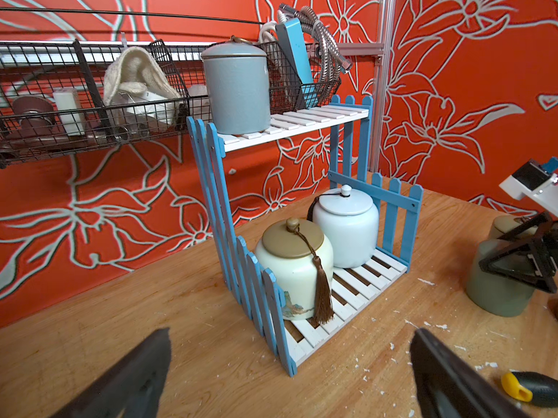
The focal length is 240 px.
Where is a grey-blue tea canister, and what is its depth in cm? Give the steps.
Position in the image: (238, 94)
Opposite edges: (208, 92), (268, 84)
Size in the image = sqrt((268 - 208)**2 + (92 - 84)**2) = 61 px
True size ~ 7.3 cm
Depth = focal length * true size / size in the image = 240 * 7.3 / 61 = 28.7 cm
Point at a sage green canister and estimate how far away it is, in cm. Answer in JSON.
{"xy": [499, 289], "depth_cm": 37.0}
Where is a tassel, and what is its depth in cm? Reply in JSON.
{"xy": [323, 297], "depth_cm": 34.5}
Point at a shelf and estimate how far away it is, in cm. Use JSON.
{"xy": [312, 119], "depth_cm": 37.4}
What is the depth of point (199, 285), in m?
0.471
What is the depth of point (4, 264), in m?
0.410
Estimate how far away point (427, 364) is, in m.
0.079
